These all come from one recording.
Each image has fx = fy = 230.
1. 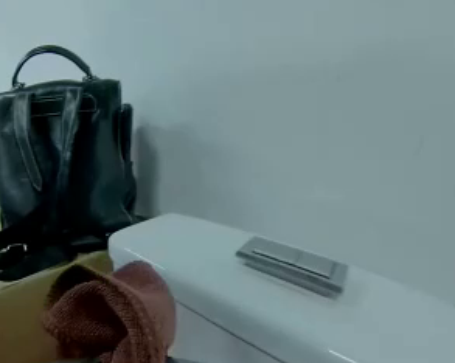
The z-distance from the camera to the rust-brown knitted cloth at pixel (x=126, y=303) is 86 millimetres.
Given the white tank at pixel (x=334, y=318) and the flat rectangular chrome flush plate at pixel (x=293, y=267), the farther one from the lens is the flat rectangular chrome flush plate.
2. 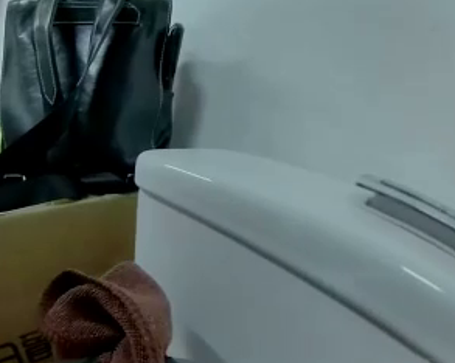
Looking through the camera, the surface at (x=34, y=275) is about 199 millimetres away.
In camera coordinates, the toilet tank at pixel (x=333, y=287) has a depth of 92 millimetres.
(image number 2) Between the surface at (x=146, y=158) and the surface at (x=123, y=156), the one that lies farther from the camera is the surface at (x=123, y=156).
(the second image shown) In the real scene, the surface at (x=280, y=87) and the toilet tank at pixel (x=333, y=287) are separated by 286 millimetres, point to point.
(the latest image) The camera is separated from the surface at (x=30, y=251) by 191 millimetres.
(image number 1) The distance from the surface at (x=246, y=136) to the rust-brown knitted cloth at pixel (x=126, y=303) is 313 millimetres.
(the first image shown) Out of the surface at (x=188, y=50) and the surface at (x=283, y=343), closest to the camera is the surface at (x=283, y=343).
